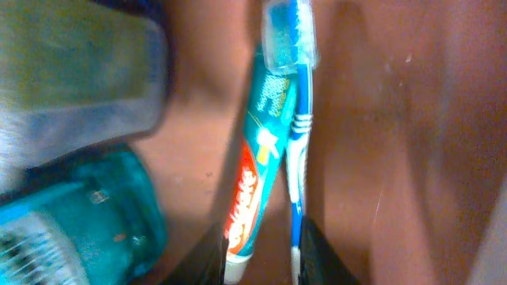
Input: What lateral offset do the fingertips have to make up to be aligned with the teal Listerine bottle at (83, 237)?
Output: 0.079 m to the left
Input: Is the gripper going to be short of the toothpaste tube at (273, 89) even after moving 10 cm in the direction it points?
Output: no
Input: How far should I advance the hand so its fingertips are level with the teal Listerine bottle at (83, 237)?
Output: 0.018 m
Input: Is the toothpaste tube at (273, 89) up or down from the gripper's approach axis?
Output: up
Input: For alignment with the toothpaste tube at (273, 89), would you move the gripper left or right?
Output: right
